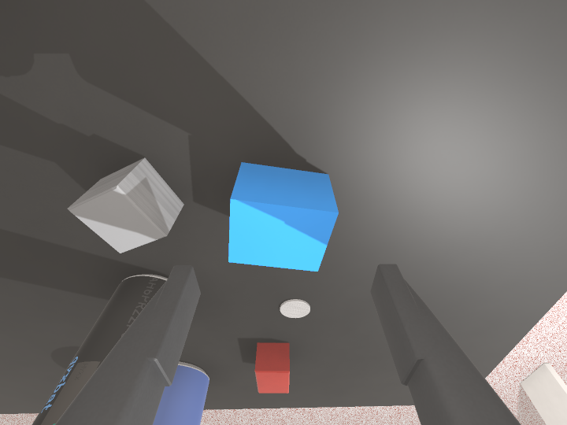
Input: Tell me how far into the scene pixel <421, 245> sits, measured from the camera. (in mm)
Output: 172
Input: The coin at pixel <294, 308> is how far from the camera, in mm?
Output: 214
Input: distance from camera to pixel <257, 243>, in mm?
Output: 124
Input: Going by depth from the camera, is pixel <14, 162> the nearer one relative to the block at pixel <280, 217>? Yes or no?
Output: no
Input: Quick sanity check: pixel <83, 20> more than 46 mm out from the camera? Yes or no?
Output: yes
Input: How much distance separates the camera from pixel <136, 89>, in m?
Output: 0.115
